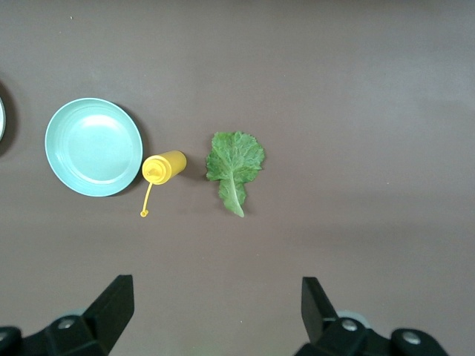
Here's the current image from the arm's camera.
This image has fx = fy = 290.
Depth-wise, along the approach, the yellow squeeze bottle at (165, 166) lies in front of the fingers by 0.298 m.
Along where the gripper points, the separation between its tips and the lettuce leaf at (235, 165) is 0.420 m.
I need to move sideways to line up with the yellow squeeze bottle at (165, 166), and the move is 0.103 m to the left.
